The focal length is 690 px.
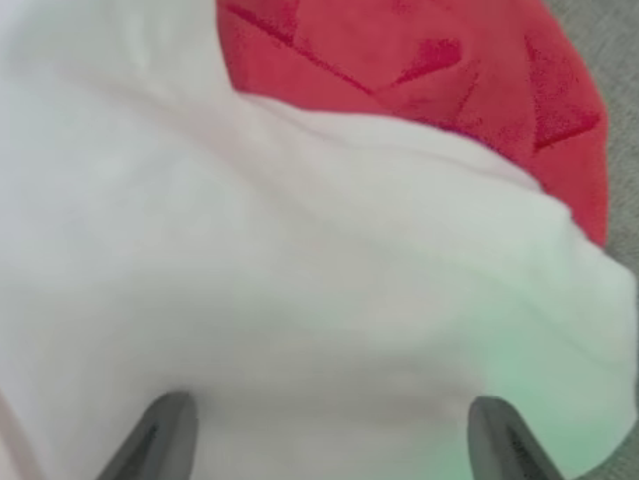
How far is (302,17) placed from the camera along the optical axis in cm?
12.6

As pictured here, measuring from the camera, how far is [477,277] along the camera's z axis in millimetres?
108

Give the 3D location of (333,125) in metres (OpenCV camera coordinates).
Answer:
(0.002, -0.018, 0.115)

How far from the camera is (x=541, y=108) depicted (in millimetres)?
134

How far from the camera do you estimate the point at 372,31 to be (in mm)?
123

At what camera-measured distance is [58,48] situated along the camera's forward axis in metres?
0.092

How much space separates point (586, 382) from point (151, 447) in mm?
71

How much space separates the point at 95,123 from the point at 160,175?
0.011 m

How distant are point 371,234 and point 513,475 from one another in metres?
0.041

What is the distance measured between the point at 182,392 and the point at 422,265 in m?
0.041

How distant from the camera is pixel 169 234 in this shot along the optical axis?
9.8 cm

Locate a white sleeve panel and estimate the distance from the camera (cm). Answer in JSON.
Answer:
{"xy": [213, 210], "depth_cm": 9.9}

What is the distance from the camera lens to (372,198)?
0.109m

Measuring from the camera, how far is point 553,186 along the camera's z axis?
5.21 inches

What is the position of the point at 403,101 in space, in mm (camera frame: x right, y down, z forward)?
(14, -23, 119)
